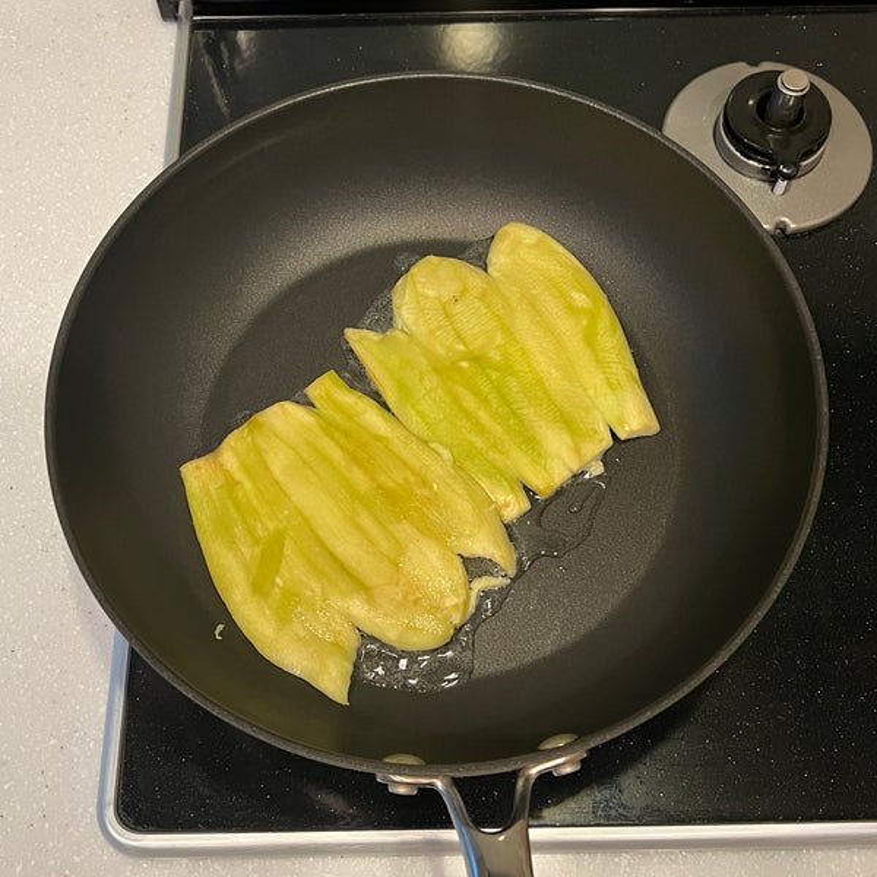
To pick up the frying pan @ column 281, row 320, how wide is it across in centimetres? 29.3 centimeters
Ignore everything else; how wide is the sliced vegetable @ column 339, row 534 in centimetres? 12.5 centimeters
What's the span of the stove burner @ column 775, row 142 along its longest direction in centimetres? 9.2 centimeters
